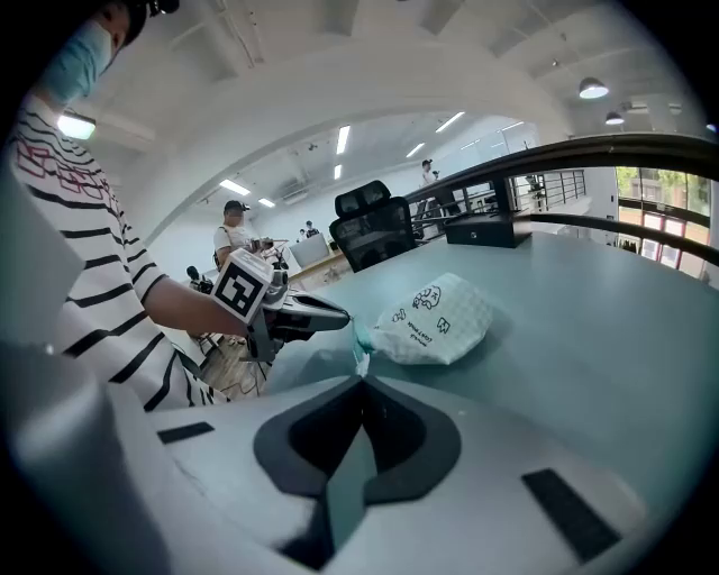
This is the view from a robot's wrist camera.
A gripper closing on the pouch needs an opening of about 3.7 in.
